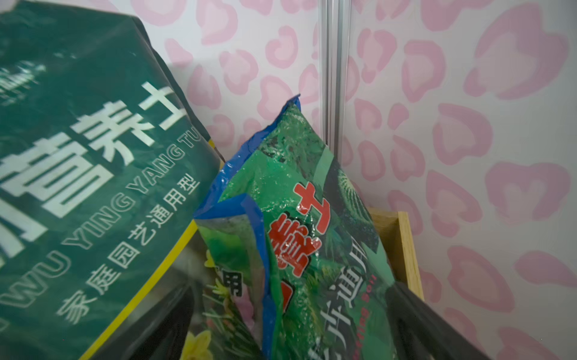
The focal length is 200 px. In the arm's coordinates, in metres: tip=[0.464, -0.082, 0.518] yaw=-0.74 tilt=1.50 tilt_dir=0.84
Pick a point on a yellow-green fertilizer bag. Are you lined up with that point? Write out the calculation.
Yellow-green fertilizer bag: pixel (329, 275)
Spot straight below the gripper: (295, 337)
Gap right in the picture ≈ 0.024 m
Gap up in the picture ≈ 0.029 m
Picture right, in the arm's axes = (cos(yaw), sin(yaw)) = (cos(-0.74), sin(-0.74)) = (0.738, -0.674)
Picture up, in the arm's axes = (-sin(yaw), cos(yaw)) = (0.674, 0.738)
Move = gap right × picture right + gap up × picture up = 0.024 × (0.738, -0.674) + 0.029 × (0.674, 0.738) = (0.037, 0.005) m
Target = tip + move = (0.464, -0.082) + (0.037, 0.005) = (0.501, -0.077) m
Length of the move = √(0.037² + 0.005²) = 0.037 m
Lined up (within 0.02 m)? 0.037 ≥ 0.02, so no
